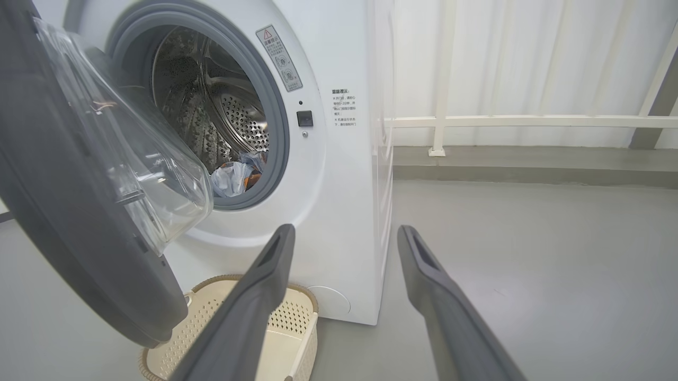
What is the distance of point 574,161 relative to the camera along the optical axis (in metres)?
1.04

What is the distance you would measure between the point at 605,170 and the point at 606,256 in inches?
19.52

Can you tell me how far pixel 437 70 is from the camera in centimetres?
111.9

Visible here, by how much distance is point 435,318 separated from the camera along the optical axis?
0.07 metres

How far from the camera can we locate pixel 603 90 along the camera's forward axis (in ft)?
3.20

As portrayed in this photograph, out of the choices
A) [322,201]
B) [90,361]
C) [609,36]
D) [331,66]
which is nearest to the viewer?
[331,66]

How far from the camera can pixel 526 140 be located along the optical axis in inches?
47.69

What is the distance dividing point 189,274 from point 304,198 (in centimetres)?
41.2

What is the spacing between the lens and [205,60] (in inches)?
28.62

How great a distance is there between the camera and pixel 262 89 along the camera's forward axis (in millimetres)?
368

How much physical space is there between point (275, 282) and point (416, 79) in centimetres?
129.7

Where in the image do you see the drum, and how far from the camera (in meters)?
(233,121), 0.834 meters

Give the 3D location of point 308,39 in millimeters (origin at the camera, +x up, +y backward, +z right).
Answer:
(205, -307, -33)

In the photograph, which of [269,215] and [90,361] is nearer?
[269,215]

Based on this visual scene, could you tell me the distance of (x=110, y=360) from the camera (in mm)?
583

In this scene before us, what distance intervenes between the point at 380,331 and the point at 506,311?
299mm

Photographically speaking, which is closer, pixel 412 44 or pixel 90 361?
pixel 90 361

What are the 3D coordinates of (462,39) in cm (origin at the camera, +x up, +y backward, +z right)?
(70.2, -103.5, 51.9)
